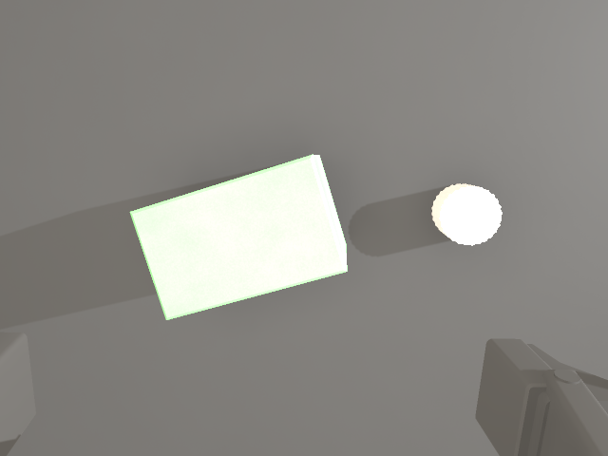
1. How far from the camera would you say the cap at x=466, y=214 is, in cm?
~24.8 cm.
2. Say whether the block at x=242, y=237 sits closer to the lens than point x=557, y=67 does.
Yes.
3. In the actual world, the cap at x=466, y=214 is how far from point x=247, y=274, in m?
~0.110 m.
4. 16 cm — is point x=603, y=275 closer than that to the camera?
No.
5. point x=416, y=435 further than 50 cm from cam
No.
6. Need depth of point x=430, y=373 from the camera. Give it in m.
~0.284 m.
